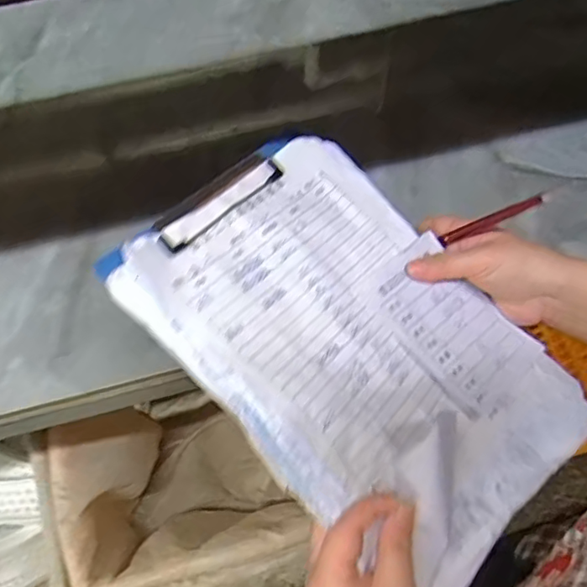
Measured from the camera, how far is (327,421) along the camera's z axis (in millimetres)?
349

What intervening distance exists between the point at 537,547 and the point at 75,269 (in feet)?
1.616

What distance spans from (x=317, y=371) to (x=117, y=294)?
0.455 ft

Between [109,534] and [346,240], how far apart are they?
0.838 m

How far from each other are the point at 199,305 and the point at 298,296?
74mm

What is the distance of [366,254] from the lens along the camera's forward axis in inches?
17.03

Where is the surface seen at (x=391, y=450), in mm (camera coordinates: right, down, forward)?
(63, 101, 361)

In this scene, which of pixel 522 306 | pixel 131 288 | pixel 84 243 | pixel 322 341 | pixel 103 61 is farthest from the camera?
pixel 103 61

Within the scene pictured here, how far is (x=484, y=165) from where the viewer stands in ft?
2.032

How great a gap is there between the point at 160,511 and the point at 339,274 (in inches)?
35.15

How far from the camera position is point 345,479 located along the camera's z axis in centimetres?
34.7

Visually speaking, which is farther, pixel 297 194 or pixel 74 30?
pixel 74 30

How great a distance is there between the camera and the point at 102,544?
993 millimetres

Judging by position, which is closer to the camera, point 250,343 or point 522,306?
point 250,343

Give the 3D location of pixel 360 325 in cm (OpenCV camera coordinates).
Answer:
(4.8, 2.3, 40.4)

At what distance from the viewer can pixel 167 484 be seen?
110.5cm

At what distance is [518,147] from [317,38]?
31.3 centimetres

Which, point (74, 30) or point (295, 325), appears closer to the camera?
point (295, 325)

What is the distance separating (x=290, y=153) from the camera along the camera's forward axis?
17.44 inches

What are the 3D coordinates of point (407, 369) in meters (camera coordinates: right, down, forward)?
(0.081, 0.054, 0.401)

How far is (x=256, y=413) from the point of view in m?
0.347

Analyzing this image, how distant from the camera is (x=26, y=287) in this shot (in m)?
0.539

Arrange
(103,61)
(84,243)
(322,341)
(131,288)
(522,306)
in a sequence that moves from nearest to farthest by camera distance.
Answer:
(131,288) → (322,341) → (522,306) → (84,243) → (103,61)
